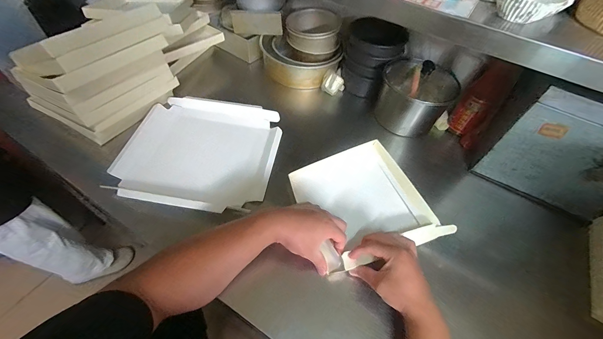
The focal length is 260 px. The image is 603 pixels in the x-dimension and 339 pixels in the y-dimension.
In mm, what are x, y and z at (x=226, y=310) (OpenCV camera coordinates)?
(-318, 603, 1122)

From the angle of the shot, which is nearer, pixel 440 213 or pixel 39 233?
pixel 440 213

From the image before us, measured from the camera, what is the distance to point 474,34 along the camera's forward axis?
660 millimetres

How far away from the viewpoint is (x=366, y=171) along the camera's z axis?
1.919 feet

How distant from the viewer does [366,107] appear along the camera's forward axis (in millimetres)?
801

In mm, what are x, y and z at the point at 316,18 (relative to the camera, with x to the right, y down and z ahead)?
(46, -476, 828)

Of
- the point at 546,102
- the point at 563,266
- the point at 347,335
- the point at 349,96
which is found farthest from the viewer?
the point at 349,96

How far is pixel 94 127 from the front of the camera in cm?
54.8

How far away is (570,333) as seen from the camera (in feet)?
1.512

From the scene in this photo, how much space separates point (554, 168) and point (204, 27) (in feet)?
3.273

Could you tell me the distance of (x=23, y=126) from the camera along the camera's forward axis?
94.4 centimetres

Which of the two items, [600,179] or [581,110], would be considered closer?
[581,110]

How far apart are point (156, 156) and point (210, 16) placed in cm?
54.5

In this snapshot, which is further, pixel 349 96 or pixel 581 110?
pixel 349 96

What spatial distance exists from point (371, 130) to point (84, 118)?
0.704 m

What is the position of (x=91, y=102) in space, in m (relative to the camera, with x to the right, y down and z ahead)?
(-0.411, -0.132, 0.516)

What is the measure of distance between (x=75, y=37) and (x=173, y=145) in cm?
26.6

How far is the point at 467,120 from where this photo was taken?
679 mm

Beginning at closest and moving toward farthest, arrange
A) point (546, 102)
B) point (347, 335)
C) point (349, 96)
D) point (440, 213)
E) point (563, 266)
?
point (347, 335)
point (546, 102)
point (563, 266)
point (440, 213)
point (349, 96)

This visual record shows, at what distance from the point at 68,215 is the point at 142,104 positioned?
102.3cm

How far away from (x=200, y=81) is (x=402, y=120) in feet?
2.106

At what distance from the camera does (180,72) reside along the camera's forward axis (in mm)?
825

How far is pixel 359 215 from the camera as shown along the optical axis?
21.70 inches
